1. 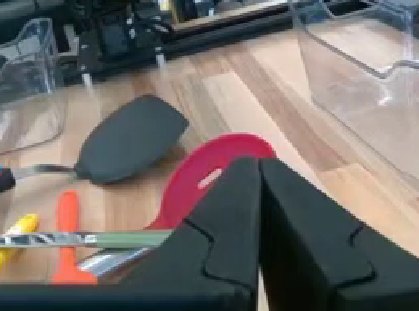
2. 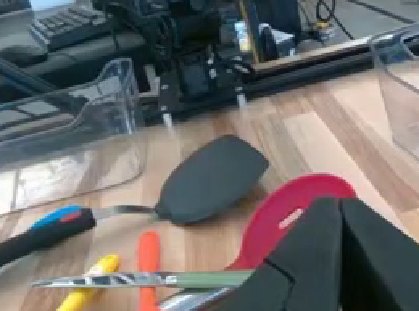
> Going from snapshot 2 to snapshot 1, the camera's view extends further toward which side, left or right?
right
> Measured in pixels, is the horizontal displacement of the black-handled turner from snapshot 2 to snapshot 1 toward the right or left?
left
